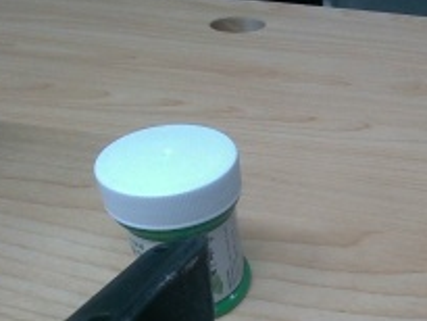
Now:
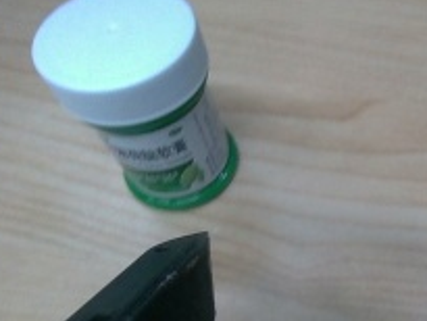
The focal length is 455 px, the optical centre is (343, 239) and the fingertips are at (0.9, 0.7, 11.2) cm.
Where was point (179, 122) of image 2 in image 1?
[211, 233]
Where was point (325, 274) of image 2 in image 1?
out of view
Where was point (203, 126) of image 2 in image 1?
[229, 239]
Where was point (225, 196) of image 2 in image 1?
[239, 310]
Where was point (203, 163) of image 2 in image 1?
[223, 275]
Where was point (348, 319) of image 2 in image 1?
out of view
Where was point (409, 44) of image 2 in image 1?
[397, 189]
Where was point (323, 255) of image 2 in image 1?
out of view
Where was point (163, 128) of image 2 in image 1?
[196, 235]
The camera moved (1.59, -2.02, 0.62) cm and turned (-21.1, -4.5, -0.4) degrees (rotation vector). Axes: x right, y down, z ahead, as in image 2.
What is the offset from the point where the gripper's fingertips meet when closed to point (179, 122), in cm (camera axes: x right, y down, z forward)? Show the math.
In image 1: (211, 233)
Lens distortion: small
With the camera's turn undone = (211, 233) rotated by (21.1, 4.5, 0.4) degrees = (241, 58)
Shift in y = 58 − 122 = -64 px
Pixels from centre = 58 − 239 = -181 px
Depth = (focal length × move down − pixels from centre × move ahead) / shift = (455 × (-2.02) − (-181) × 0.62) / (-64) = (-919.1 − (-112.22)) / (-64) = -806.88 / (-64) = 12.6 cm
Right of the camera = (x − centre x) × depth / focal length = (179 − 343) × 12.6 / 455 = -4.5 cm
Down from the camera = (y − centre y) × depth / focal length = (122 − 239) × 12.6 / 455 = -3.2 cm
Offset = (right, down, depth) − fingertips = (-4.5, -3.2, 12.6) − (0.9, 0.7, 11.2) = (-5.4, -3.9, 1.4) cm
Between the fingers? no
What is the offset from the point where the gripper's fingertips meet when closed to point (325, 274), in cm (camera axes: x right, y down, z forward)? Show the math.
In image 1: out of view, so can't triangulate
Depth ≈ 14.1 cm
Right of the camera = (x − centre x) × depth / focal length = (325 − 343) × 14.1 / 455 = -0.6 cm
Down from the camera = (y − centre y) × depth / focal length = (274 − 239) × 14.1 / 455 = 1.1 cm
Offset = (right, down, depth) − fingertips = (-0.6, 1.1, 14.1) − (0.9, 0.7, 11.2) = (-1.5, 0.4, 2.9) cm
Between the fingers? no
